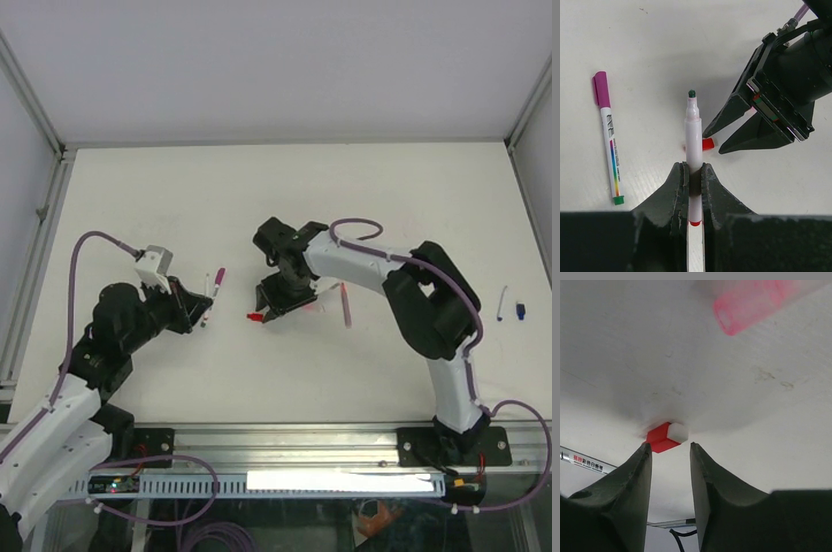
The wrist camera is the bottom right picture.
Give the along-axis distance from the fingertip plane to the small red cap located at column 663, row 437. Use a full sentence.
Ignoring sideways offset, the small red cap located at column 663, row 437 is ahead of the fingertips along the gripper's pointing direction by 0.6 cm.
